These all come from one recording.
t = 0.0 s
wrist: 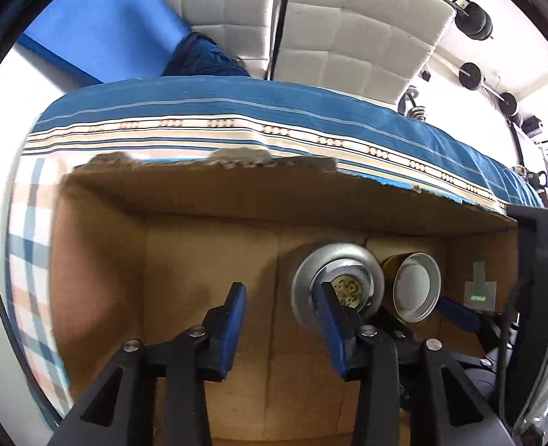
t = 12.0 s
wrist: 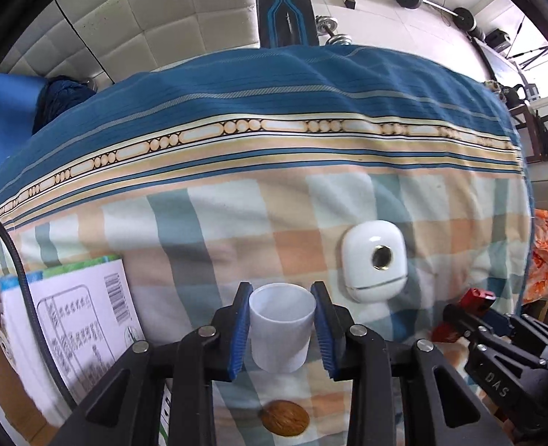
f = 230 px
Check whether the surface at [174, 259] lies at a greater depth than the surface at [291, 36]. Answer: No
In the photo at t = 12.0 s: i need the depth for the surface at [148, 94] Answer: 12.6 centimeters
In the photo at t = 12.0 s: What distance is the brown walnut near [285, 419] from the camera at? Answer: 13.0 centimeters
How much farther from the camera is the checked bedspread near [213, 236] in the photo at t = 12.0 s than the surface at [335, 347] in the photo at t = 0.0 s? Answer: 6.3 centimeters
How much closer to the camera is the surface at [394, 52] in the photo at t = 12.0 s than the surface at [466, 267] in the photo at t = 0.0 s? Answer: 3.5 centimeters
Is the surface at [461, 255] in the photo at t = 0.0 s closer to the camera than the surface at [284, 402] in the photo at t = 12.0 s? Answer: No
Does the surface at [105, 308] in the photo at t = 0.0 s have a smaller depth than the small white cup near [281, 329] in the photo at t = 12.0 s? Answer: No
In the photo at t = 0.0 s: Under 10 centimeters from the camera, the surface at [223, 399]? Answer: No
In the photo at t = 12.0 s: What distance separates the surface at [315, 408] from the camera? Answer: 14.8 centimeters
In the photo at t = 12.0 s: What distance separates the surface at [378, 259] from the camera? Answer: 13.0 centimeters
